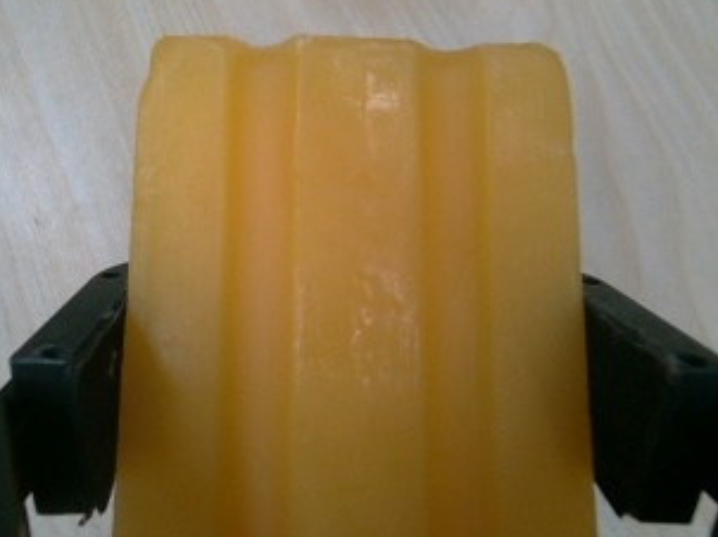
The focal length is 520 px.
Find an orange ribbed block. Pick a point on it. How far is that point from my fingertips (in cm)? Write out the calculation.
Where the fingertips would meet: at (330, 281), depth ≈ 11.2 cm
Orange ribbed block: at (345, 288), depth ≈ 7.3 cm
Forward = object depth - fingertip depth = 7.3 - 11.2 = -3.9 cm
Right of the fingertips ≈ -0.1 cm
Down from the fingertips ≈ -0.1 cm
Distance = √(forward² + right² + down²) = √((-3.9)² + (-0.1)² + (-0.1)²) = 3.9 cm
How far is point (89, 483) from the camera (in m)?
0.068
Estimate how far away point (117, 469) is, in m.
0.072
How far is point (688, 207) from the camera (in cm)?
14.6
